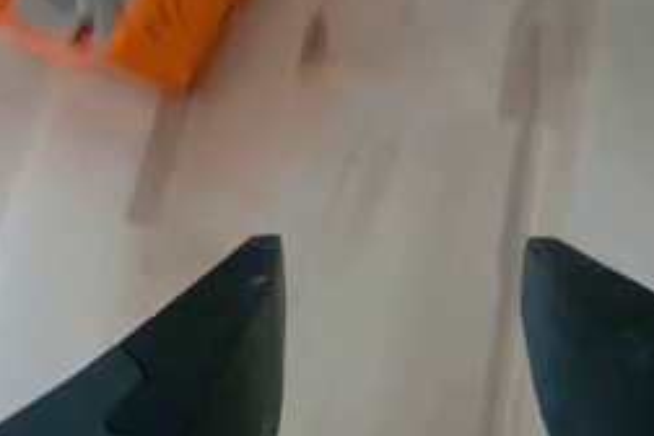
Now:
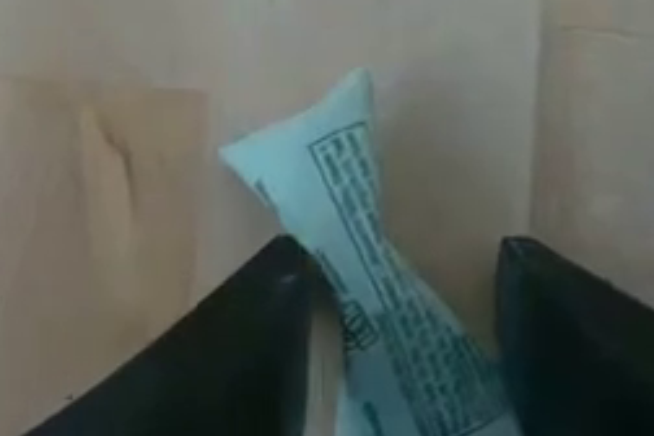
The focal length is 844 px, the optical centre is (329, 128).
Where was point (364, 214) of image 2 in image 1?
out of view
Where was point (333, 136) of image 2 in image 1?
out of view
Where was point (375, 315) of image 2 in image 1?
out of view
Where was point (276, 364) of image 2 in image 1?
on the gripper
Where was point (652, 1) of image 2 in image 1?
out of view
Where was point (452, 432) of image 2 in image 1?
out of view
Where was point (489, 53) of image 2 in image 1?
out of view
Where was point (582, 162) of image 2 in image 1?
out of view
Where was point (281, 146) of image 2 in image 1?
out of view
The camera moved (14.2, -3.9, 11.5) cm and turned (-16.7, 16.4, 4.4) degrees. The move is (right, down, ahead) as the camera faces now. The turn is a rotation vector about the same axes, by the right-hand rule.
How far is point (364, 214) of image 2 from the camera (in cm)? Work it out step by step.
Same point in image 1: out of view, so can't triangulate
Depth by eye ~ 10.0 cm
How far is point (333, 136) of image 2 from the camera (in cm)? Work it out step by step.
Same point in image 1: out of view, so can't triangulate
Depth by eye ~ 10.0 cm
